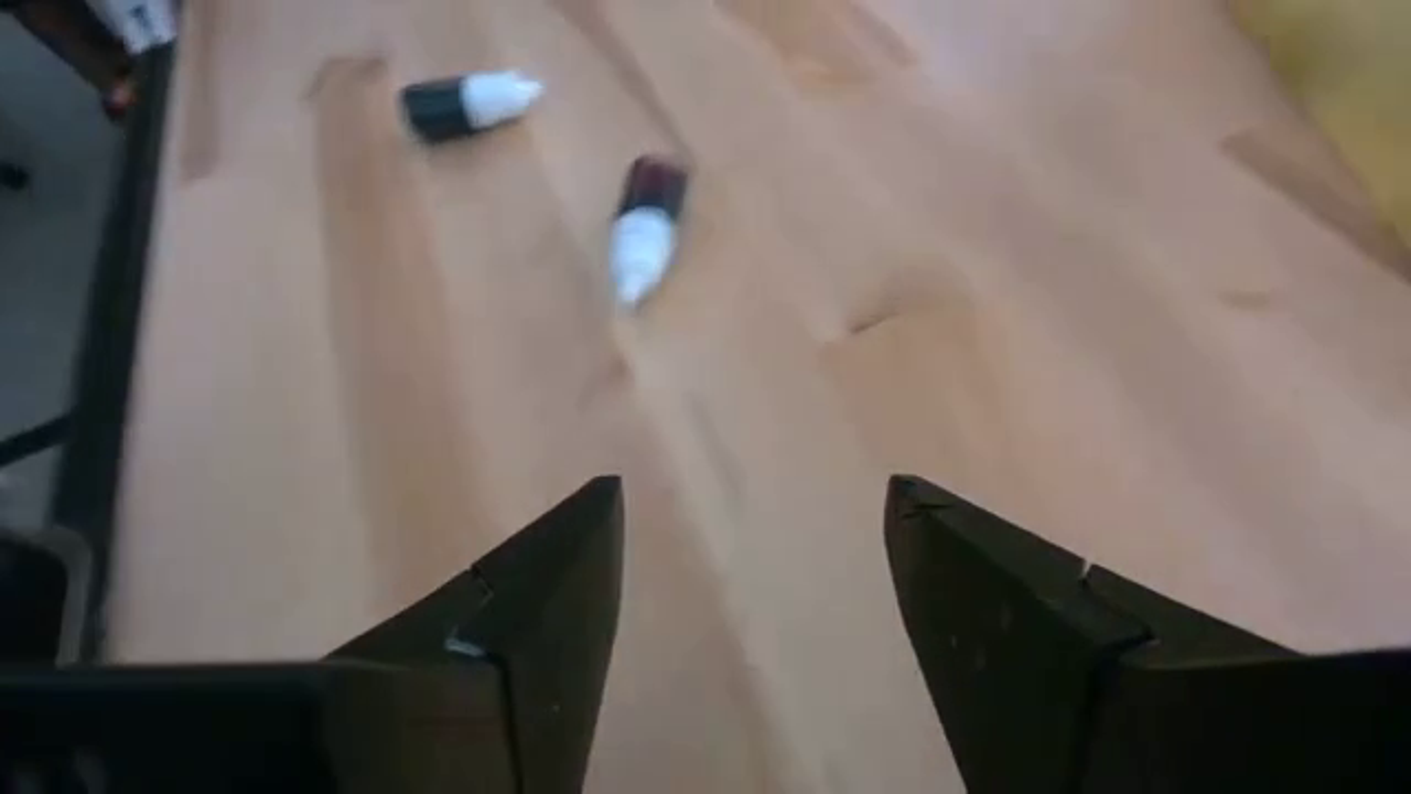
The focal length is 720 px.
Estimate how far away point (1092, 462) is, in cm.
15.7
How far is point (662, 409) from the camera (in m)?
0.182
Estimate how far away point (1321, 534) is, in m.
0.141
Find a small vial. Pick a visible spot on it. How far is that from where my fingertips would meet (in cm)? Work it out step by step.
Where the fingertips would meet: at (770, 513), depth ≈ 10.9 cm
Small vial: at (457, 106), depth ≈ 25.0 cm
Forward = object depth - fingertip depth = 25.0 - 10.9 = 14.1 cm
Right of the fingertips ≈ -9.6 cm
Down from the fingertips ≈ -11.8 cm
Straight-line distance = √(forward² + right² + down²) = √(14.1² + (-9.6)² + (-11.8)²) = 20.7 cm
